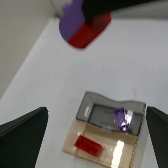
<question>What's the remaining forward stroke to the smoky grey bin at pixel (93,111)? A rough figure will do.</question>
<answer>7 inches</answer>
<question>What's the distance from the claw tips to the flat red brick at pixel (88,145)? A rough figure will do.</question>
<answer>12 inches</answer>
<question>Tell me the sideways distance I'd have to cover to line up with the purple brick at pixel (122,119). A rough figure will do.</question>
<answer>2 inches to the right</answer>
<question>Is the amber bin at pixel (122,160) leftwards compared to the claw?</question>
<answer>No</answer>
<question>Is the smoky grey bin at pixel (93,111) on the left or right of the gripper as seen in the photo?</question>
<answer>Left</answer>
